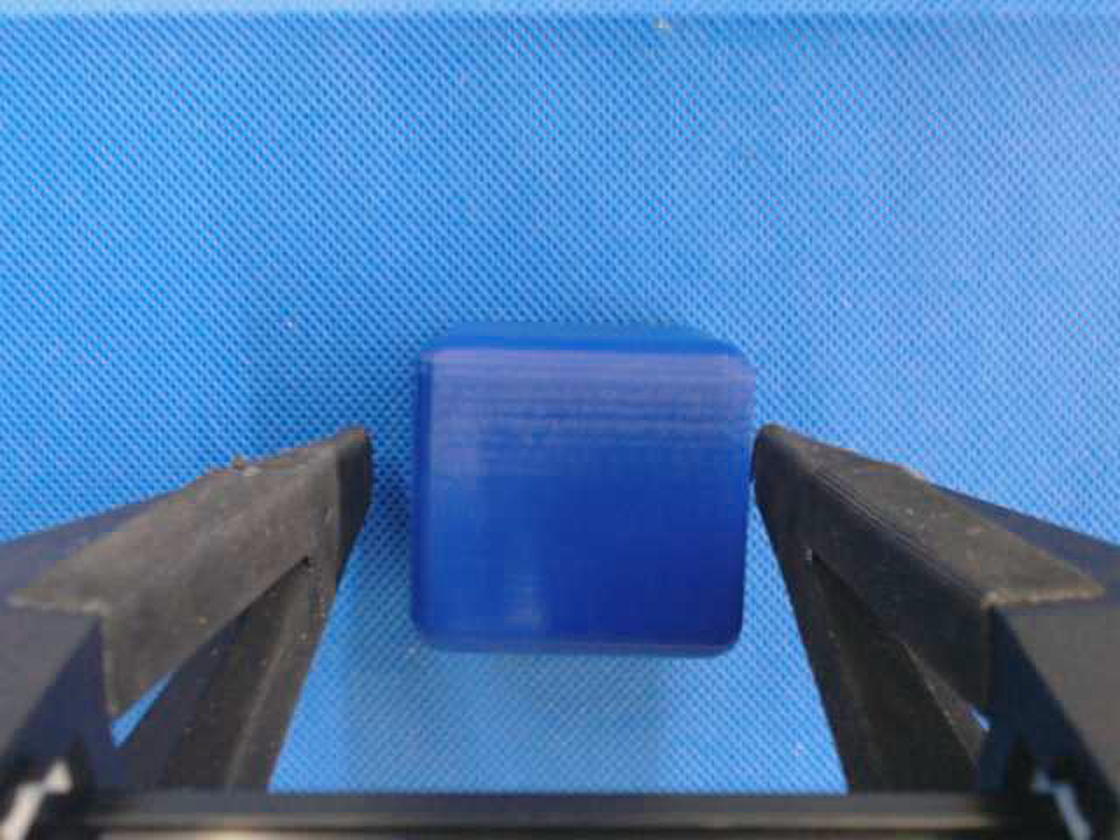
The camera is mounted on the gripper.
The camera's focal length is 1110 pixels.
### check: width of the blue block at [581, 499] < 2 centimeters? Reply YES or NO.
NO.

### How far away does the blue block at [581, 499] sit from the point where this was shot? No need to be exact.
14 centimeters.

